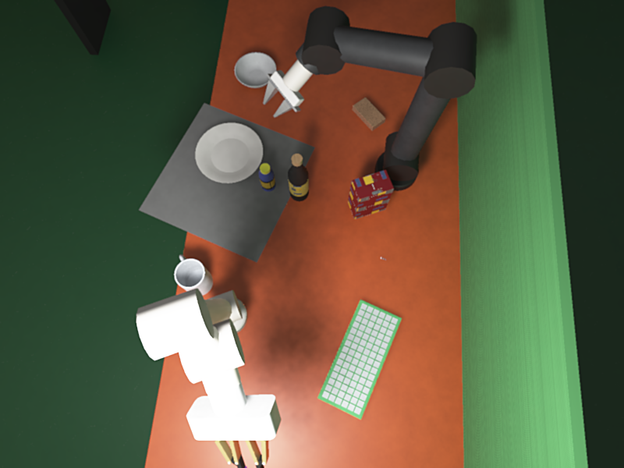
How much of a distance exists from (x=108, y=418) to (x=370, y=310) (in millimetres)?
1428

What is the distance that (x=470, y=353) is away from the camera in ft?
4.05

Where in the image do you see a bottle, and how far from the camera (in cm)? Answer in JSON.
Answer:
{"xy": [298, 179], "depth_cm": 131.3}

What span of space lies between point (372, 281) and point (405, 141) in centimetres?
42.1

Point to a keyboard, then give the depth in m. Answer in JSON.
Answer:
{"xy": [359, 359], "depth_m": 1.291}

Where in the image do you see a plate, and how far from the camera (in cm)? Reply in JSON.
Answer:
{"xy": [228, 153], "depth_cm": 150.7}

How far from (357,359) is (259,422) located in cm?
55.0

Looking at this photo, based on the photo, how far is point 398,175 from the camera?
1.39m

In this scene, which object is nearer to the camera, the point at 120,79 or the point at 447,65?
the point at 447,65

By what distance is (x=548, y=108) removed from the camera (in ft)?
3.01

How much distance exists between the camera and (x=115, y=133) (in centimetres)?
250.6

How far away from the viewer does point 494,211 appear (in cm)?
113.9

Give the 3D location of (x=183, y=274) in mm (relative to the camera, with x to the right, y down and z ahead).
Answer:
(-374, 119, 1340)

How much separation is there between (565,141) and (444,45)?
190.0cm

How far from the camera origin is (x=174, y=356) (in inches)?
51.50

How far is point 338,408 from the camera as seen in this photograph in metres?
1.25

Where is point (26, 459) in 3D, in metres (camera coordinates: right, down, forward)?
(-1.238, 0.977, 1.997)

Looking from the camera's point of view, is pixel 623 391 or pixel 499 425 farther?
pixel 623 391

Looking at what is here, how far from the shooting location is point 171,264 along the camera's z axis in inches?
89.43

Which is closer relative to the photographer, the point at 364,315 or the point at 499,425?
the point at 499,425
